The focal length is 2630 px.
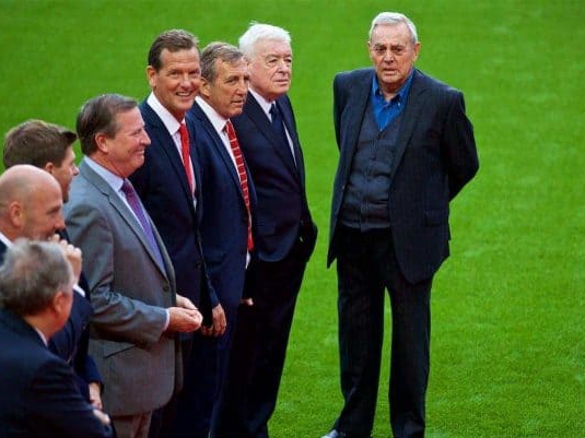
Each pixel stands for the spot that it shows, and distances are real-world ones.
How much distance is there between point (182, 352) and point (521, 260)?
22.4 ft

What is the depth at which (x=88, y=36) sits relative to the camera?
2308 cm

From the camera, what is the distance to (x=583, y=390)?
1218 centimetres

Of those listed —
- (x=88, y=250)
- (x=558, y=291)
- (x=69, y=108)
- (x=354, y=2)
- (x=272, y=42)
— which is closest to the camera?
(x=88, y=250)

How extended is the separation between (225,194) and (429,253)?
4.15 ft

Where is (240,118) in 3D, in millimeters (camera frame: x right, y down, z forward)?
(-213, -408, 10680)

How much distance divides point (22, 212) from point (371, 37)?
424cm

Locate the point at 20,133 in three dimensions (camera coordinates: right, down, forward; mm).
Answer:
(-778, -244, 7520)

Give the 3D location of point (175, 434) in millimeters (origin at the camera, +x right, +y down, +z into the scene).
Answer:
(-432, 796, 9727)

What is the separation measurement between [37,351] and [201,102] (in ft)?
12.9

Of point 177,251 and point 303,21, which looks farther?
point 303,21

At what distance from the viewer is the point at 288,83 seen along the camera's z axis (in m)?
10.7

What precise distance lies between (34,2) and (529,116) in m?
6.15

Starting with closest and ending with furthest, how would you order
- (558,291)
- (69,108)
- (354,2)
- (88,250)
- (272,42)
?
(88,250), (272,42), (558,291), (69,108), (354,2)

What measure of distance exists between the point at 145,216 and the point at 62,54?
14181 mm

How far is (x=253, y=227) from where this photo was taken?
10.3m

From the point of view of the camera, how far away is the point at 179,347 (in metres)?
8.71

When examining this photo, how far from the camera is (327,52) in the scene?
74.0ft

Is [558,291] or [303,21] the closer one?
[558,291]

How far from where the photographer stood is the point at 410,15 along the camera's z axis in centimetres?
2366

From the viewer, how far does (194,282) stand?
9.24m

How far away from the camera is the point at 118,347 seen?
27.1ft

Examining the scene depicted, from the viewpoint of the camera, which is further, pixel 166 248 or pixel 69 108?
pixel 69 108
